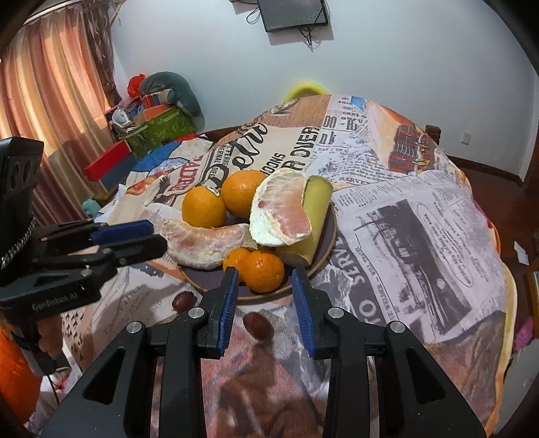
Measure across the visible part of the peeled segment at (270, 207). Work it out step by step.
Real size ~ 4.7 cm
Edge pixels: (251, 209), (302, 205)
Apparent size = sqrt((302 - 251)**2 + (209 - 205)**2) = 51 px
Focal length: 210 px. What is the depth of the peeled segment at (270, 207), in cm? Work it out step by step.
Depth = focal length * real size / apparent size = 210 * 4.7 / 51 = 19.4 cm
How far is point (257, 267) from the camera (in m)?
0.168
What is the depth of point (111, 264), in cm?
10.6
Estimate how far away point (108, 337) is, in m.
0.167
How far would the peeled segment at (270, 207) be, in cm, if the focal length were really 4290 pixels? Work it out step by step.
Depth = focal length * real size / apparent size = 4290 * 4.7 / 51 = 395.4 cm
